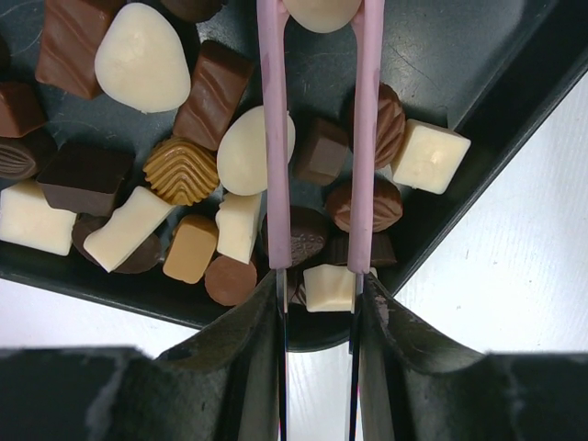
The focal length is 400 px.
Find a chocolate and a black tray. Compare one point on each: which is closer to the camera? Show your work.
Chocolate: at (223, 68), depth ≈ 14.0 cm
Black tray: at (486, 59), depth ≈ 16.4 cm
Compare the depths: 14.0 < 16.4
Answer: chocolate
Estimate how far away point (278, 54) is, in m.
0.110
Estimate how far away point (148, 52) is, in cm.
13.1
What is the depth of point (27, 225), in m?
0.162
